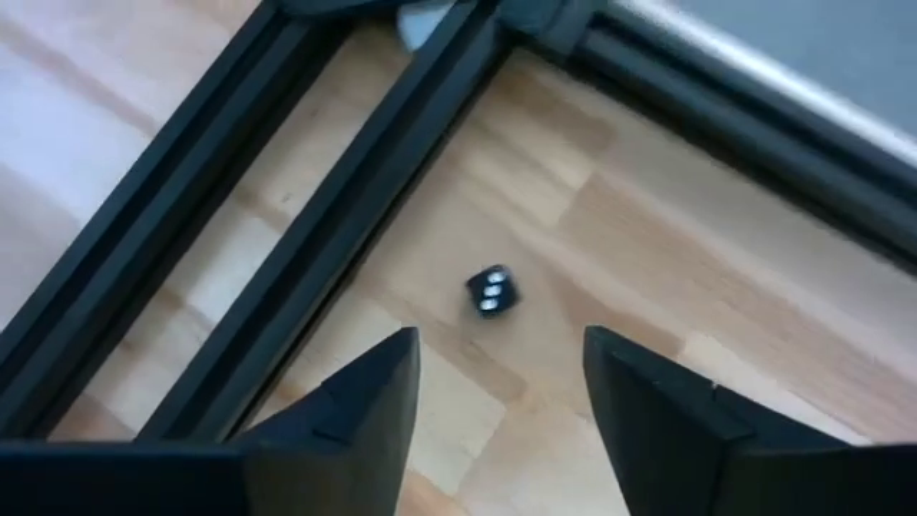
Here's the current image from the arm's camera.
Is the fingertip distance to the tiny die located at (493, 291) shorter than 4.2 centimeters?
yep
